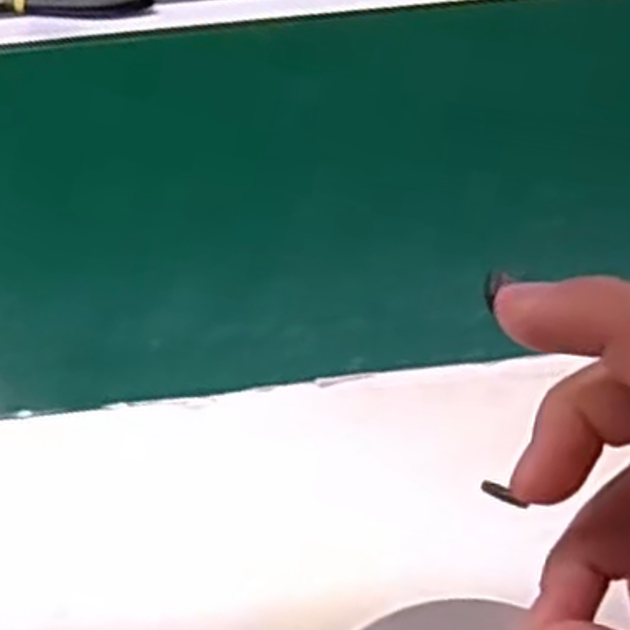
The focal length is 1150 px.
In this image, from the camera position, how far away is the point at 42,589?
436 mm

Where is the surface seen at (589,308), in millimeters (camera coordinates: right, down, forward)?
(46, -1, 198)

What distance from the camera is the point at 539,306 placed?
20.1 cm

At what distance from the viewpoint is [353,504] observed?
443 millimetres

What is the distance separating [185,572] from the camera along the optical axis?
0.43 m

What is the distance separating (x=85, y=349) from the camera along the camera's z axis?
0.56 meters

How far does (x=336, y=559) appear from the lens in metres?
0.42

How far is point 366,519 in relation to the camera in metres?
0.44

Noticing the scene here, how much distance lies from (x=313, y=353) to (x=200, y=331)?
60 mm

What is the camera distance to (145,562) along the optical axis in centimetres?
44.1

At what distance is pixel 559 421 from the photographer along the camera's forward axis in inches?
8.77

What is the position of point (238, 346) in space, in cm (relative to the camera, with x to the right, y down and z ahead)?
(-3.7, 1.6, 55.5)

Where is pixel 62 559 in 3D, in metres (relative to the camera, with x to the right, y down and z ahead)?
(-0.100, 0.097, 0.447)
